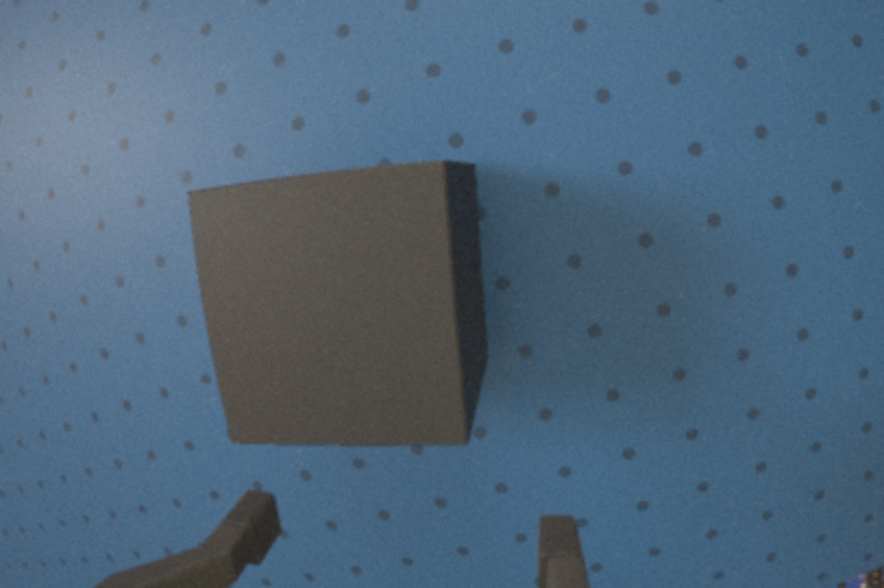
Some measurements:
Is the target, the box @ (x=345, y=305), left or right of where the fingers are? left
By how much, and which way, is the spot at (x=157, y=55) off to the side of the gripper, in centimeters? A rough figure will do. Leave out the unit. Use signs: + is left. +16
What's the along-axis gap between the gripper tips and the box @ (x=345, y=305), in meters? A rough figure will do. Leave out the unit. 0.03
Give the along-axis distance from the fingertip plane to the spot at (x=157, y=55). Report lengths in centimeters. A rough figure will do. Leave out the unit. 12
